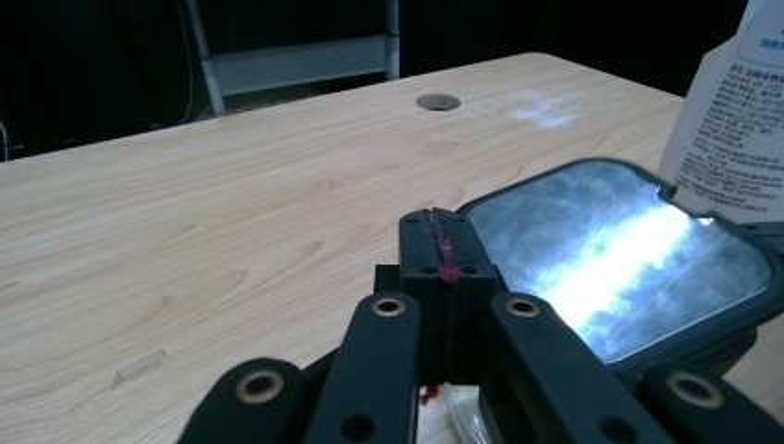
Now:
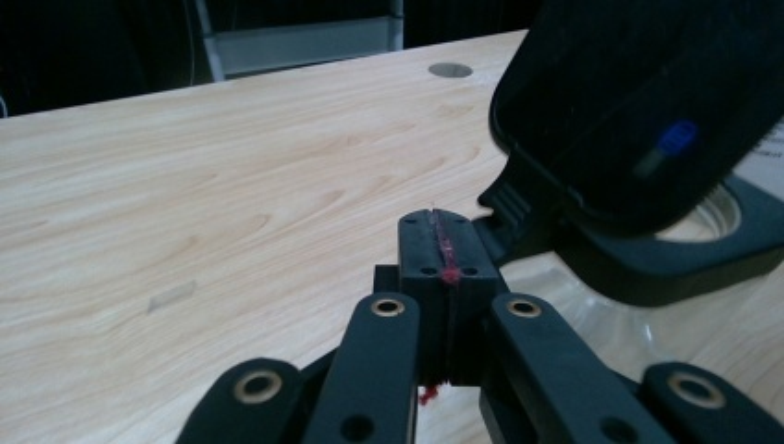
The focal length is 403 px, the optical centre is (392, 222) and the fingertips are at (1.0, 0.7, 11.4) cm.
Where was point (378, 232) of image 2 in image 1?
[355, 289]
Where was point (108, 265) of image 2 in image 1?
[75, 332]
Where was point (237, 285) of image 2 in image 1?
[207, 354]
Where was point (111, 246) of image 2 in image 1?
[81, 311]
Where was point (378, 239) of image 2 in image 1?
[355, 297]
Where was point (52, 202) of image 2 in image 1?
[24, 261]
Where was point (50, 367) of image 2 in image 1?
out of view
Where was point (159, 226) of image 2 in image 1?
[132, 286]
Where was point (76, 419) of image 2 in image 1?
out of view
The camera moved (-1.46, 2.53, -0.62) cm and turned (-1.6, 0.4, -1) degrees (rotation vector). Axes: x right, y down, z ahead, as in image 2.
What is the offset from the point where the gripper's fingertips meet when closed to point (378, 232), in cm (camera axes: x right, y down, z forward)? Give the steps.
In image 1: (355, 289)
Lens distortion: small
With the camera's turn undone = (355, 289) rotated by (1.6, -0.4, 1) degrees = (351, 277)
Shift in y = 277 - 232 = 45 px
Pixels from centre = 277 - 222 = 55 px
Depth = (focal length * move down - pixels from centre * move ahead) / shift = (403 * 2.53 - 55 * (-0.62)) / 45 = (1019.59 - (-34.1)) / 45 = 1053.69 / 45 = 23.4 cm
Right of the camera = (x - centre x) * depth / focal length = (378 - 392) * 23.4 / 403 = -0.8 cm
Down from the camera = (y - centre y) * depth / focal length = (232 - 222) * 23.4 / 403 = 0.6 cm
From the fingertips = (right, down, depth) - fingertips = (-0.8, 0.6, 23.4) - (1.0, 0.7, 11.4) = (-1.8, -0.1, 12.0) cm
Between the fingers? no
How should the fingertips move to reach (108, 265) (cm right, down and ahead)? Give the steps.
In image 1: (75, 332)
Lens distortion: small
With the camera's turn undone = (75, 332) rotated by (1.6, -0.4, 1) degrees = (71, 315)
Shift in y = 315 - 265 = 50 px
Pixels from centre = 315 - 222 = 93 px
Depth = (focal length * move down - pixels from centre * move ahead) / shift = (403 * 2.53 - 93 * (-0.62)) / 50 = (1019.59 - (-57.66)) / 50 = 1077.25 / 50 = 21.5 cm
Right of the camera ~ -15.3 cm
Down from the camera ~ 2.3 cm
From the fingertips = (right, down, depth) - fingertips = (-15.3, 2.3, 21.5) - (1.0, 0.7, 11.4) = (-16.3, 1.6, 10.1) cm
Between the fingers? no
